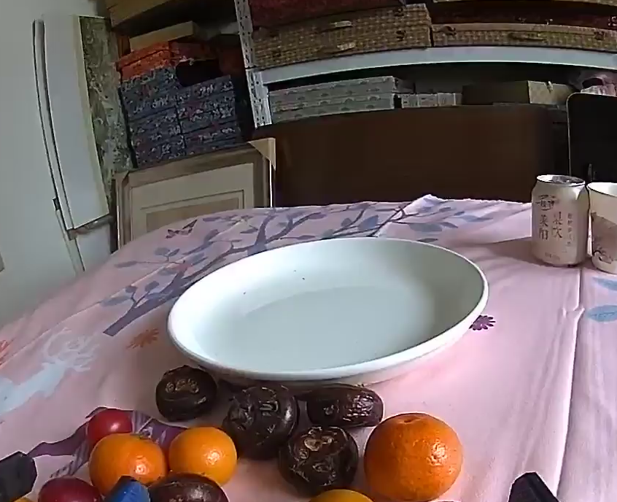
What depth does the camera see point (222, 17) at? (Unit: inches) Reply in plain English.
Measured from the camera, point (222, 17) is 66.8 inches away.
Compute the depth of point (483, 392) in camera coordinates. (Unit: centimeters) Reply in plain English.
The range from the camera to point (483, 392) is 25.8 centimeters.
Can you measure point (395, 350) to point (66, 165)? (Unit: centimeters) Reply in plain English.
distance from point (395, 350) to point (66, 165) is roughly 153.7 centimeters
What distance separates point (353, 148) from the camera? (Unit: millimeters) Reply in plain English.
Looking through the camera, point (353, 148) is about 1315 millimeters away.
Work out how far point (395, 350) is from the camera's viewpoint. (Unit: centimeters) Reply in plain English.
Point (395, 350) sits 30.8 centimeters from the camera.
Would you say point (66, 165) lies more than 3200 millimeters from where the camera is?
No
